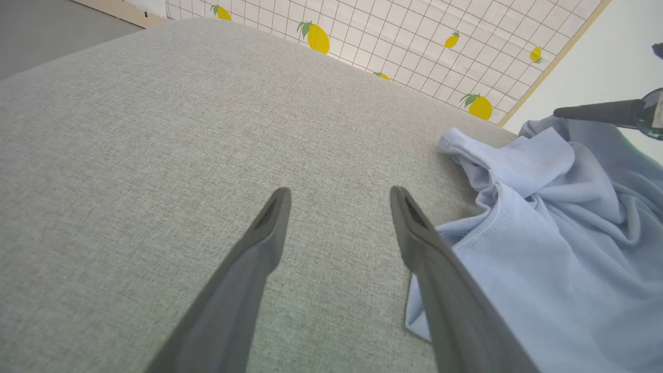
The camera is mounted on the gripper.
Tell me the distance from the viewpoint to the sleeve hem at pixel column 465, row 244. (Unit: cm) 15.4 cm
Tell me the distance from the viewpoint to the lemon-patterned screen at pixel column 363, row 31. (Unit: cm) 78.5 cm
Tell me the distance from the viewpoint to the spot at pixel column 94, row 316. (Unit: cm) 10.6 cm
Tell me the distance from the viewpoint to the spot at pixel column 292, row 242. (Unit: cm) 14.8 cm
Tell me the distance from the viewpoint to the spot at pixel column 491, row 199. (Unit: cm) 17.5 cm
